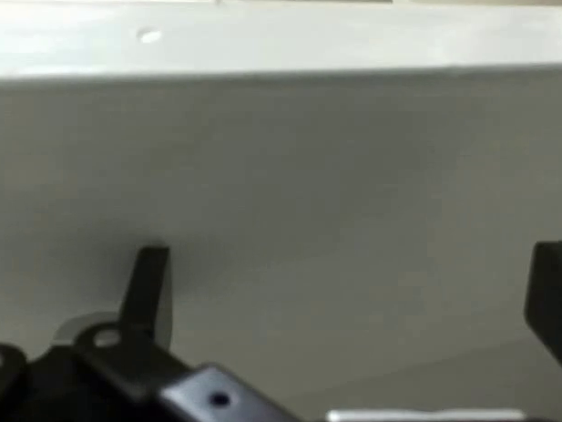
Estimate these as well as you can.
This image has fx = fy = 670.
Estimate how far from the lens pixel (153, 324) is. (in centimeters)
It's roughly 12.4 cm from the lens.

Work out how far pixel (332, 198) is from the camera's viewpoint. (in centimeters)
Depth: 16.8 cm.

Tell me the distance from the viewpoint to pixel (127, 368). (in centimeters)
10.5 cm, roughly.

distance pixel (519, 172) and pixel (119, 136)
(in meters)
Estimated: 0.114 m.

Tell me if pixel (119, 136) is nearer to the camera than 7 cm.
No.

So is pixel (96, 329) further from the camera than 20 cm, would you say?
No.

